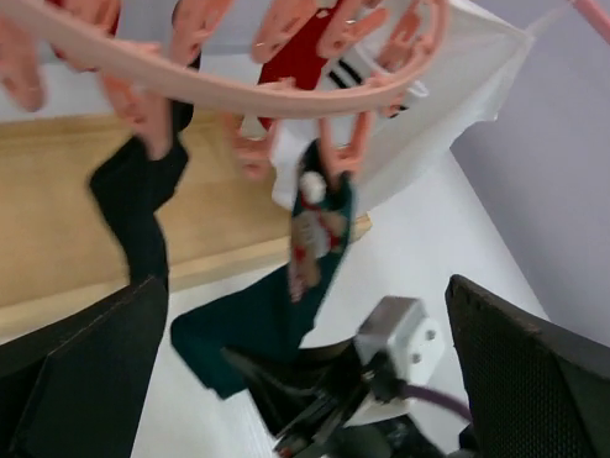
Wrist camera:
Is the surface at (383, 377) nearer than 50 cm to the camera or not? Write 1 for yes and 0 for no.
1
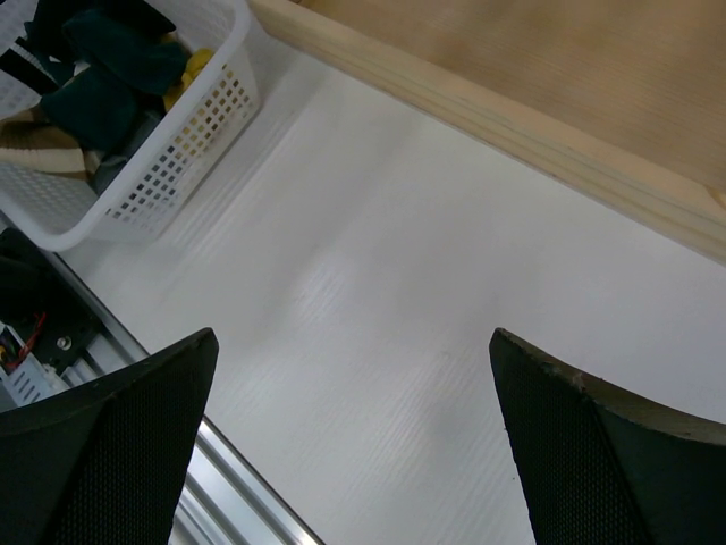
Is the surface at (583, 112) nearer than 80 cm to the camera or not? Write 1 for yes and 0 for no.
1
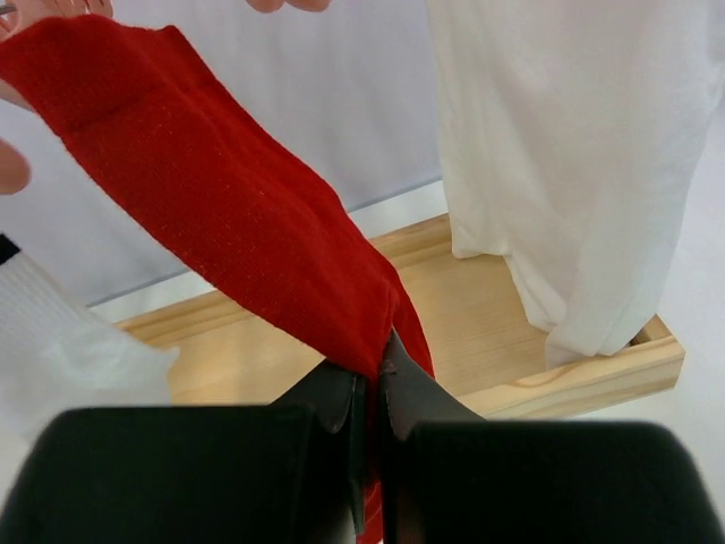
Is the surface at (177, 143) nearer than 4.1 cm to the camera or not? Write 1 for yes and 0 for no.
0
